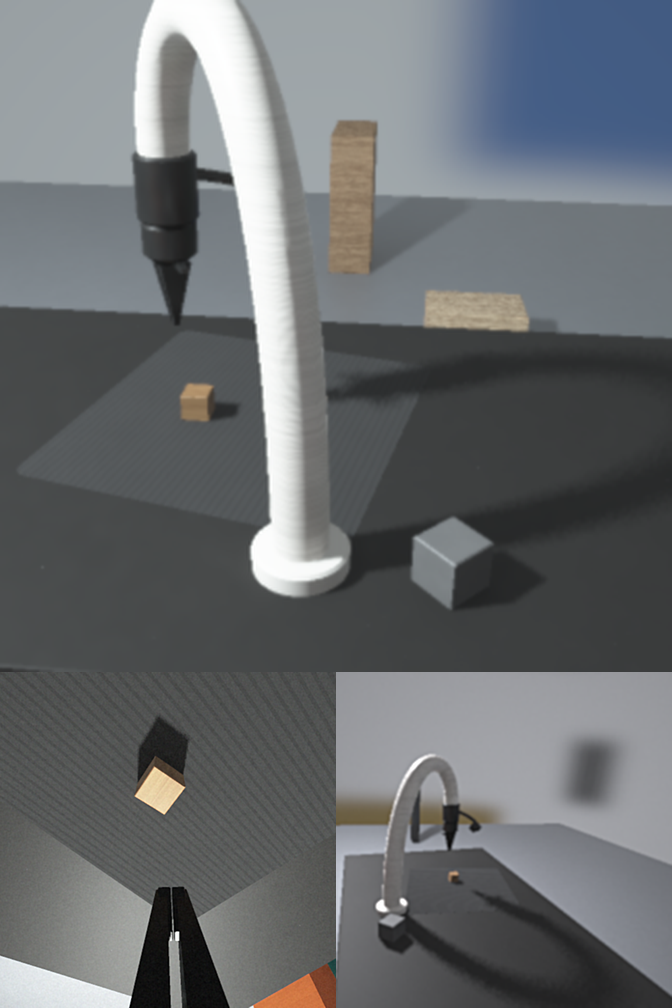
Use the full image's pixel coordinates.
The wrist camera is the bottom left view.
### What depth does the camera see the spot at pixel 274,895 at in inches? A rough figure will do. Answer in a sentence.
I'd estimate 13 in.

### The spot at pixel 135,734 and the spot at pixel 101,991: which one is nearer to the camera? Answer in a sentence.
I'd say the spot at pixel 135,734.

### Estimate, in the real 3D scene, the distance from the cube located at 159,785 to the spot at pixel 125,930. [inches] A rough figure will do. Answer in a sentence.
I get 10 in.

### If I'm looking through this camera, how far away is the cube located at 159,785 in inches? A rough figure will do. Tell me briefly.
Close to 8 in.

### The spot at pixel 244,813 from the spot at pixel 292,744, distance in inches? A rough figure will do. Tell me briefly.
Just about 3 in.

